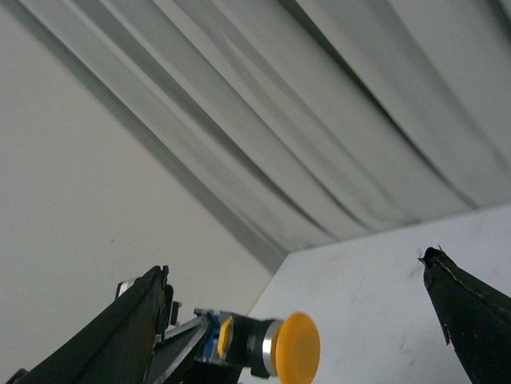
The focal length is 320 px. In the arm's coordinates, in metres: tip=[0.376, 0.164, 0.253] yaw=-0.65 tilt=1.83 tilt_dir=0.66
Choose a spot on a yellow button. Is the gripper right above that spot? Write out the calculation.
Yellow button: at (297, 343)
Where the gripper would land: below the picture
Error right in the picture ≈ -0.034 m
Error up in the picture ≈ 0.055 m
Picture right, in the arm's axes = (cos(yaw), sin(yaw)) = (cos(-0.65), sin(-0.65)) = (0.796, -0.605)
Picture up, in the arm's axes = (-sin(yaw), cos(yaw)) = (0.605, 0.796)
Move = error right × picture right + error up × picture up = -0.034 × (0.796, -0.605) + 0.055 × (0.605, 0.796) = (0.006, 0.064) m
Goal = tip + move = (0.376, 0.164) + (0.006, 0.064) = (0.382, 0.228) m
Distance to move = √(0.006² + 0.064²) = 0.064 m
Lined up (within 0.02 m)? 0.064 ≥ 0.02, so no
